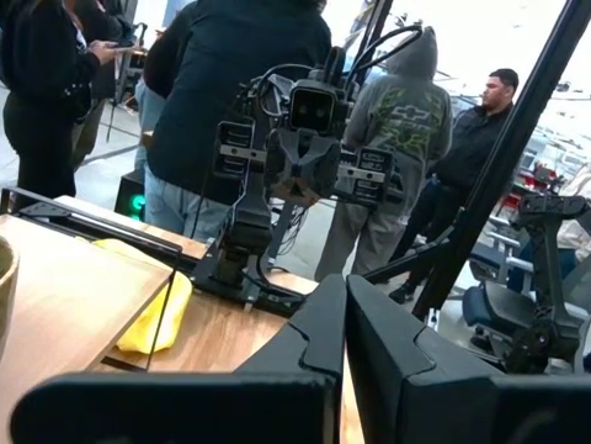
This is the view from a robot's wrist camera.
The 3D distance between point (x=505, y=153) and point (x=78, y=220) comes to 78.4 centimetres.
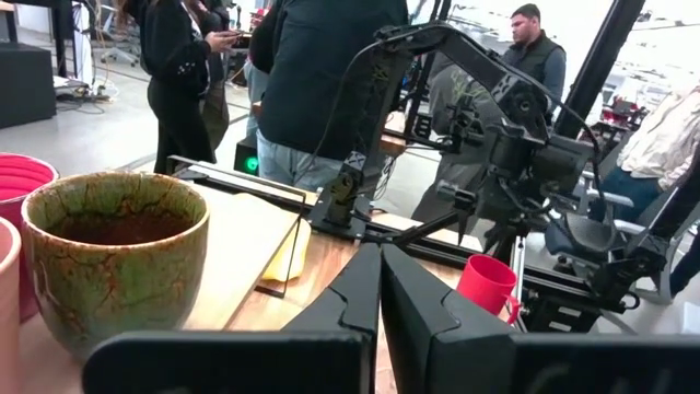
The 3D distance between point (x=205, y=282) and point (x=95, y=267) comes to 17.3 centimetres.
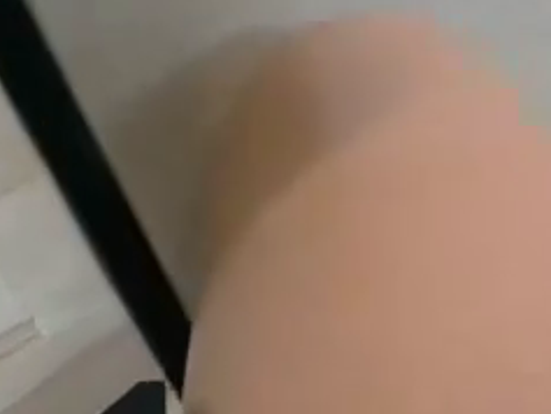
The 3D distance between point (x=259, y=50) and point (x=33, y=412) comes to 19.3 centimetres.
